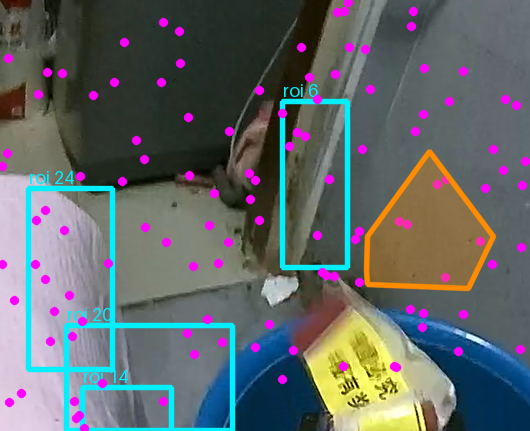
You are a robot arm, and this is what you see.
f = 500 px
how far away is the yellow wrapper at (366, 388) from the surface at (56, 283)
0.167 m
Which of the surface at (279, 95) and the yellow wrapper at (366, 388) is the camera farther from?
The surface at (279, 95)
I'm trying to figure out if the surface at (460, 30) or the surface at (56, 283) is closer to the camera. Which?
The surface at (56, 283)
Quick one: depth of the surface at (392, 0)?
0.726 m
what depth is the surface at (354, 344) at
0.118 m
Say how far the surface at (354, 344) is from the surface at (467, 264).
0.663 m
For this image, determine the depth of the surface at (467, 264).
0.716 m
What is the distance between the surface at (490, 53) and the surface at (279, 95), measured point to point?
0.396 m
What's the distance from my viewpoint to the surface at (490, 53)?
0.648 m
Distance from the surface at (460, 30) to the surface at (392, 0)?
0.119 m
